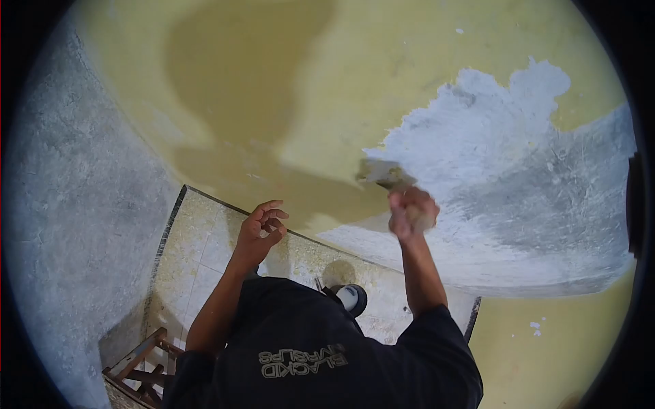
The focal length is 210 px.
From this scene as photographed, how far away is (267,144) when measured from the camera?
396 mm

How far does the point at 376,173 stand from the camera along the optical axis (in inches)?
14.57

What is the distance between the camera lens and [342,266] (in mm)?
1446

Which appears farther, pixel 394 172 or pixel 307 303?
pixel 307 303

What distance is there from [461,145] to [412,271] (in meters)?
0.25

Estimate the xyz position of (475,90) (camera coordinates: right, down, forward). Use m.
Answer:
(0.153, -0.116, 0.145)

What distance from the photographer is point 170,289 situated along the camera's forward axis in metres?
1.07

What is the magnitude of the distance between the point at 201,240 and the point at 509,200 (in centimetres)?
150.2

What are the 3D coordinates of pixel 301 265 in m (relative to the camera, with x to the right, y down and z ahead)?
(-0.146, 0.409, 1.381)

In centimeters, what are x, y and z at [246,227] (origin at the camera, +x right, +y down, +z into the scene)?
(-14.1, 4.1, 36.5)

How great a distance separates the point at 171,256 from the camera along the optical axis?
1.12 meters

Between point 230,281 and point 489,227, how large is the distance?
0.57 meters

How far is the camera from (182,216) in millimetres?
1202

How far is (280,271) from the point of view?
4.360 feet

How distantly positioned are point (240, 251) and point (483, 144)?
0.42 metres

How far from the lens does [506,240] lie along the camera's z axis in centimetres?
39.0

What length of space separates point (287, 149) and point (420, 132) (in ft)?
0.82

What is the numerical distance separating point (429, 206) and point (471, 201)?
156 millimetres

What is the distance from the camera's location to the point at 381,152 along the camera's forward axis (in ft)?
1.02
